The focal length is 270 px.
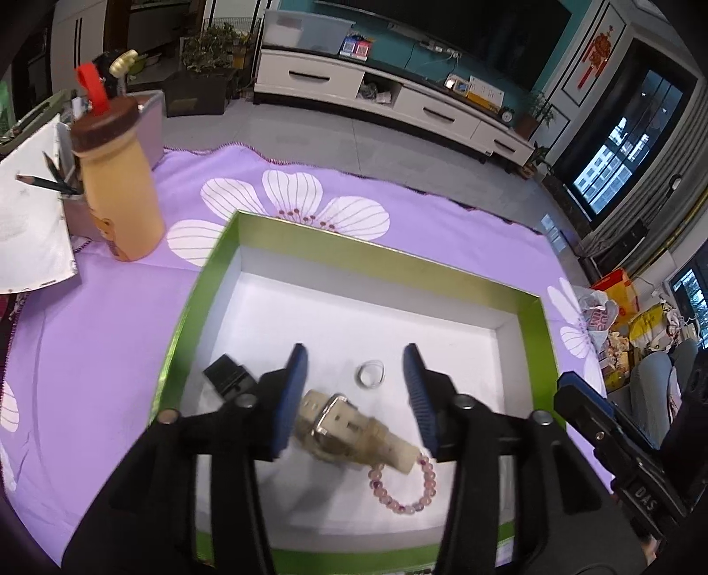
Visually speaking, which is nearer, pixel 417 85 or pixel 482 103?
pixel 417 85

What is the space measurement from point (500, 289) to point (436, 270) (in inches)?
2.63

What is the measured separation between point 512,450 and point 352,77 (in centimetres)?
168.3

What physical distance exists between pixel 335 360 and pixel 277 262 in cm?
9.0

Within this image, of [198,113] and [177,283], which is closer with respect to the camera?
[177,283]

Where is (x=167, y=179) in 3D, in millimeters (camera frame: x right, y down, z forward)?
(-227, -122, 256)

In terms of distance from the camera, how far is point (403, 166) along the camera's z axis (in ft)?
4.41

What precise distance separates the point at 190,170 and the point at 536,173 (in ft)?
9.71

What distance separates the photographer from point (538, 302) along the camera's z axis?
0.22m

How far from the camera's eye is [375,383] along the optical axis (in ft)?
0.67

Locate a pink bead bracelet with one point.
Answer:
(409,489)

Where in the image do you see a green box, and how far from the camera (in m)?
(207,274), 0.144 m

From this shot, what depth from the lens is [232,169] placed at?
0.29 meters

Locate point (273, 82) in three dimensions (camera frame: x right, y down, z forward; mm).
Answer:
(-462, -1130, 1204)

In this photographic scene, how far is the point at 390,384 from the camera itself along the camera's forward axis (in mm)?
208

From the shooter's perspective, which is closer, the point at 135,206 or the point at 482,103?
the point at 135,206

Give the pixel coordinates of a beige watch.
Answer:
[349, 427]

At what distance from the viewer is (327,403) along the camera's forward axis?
135mm

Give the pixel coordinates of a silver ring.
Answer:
(370, 374)

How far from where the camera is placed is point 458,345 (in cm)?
24.8

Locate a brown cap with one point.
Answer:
[108, 125]

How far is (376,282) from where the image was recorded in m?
0.22
